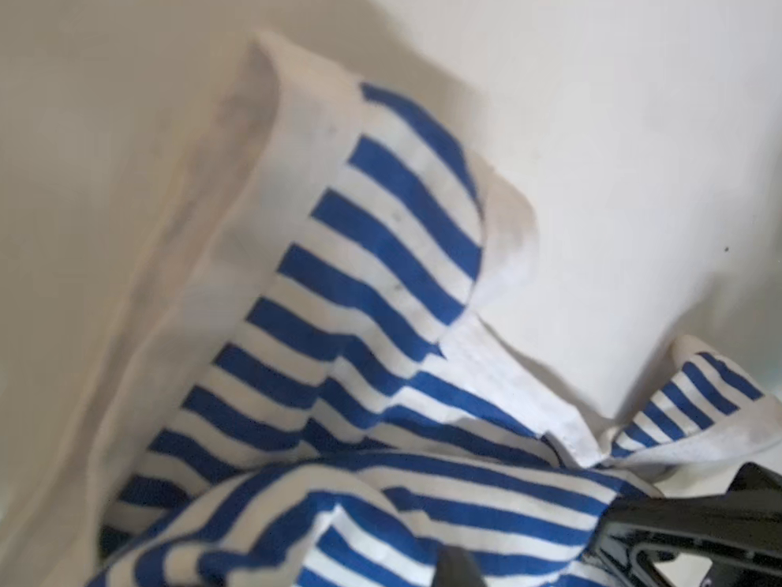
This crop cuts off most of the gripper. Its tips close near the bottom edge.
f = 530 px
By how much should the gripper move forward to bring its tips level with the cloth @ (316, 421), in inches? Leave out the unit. 0.4
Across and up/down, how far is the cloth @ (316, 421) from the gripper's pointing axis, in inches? 0.3 left, 1.0 up
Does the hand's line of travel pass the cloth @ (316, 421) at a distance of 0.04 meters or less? yes
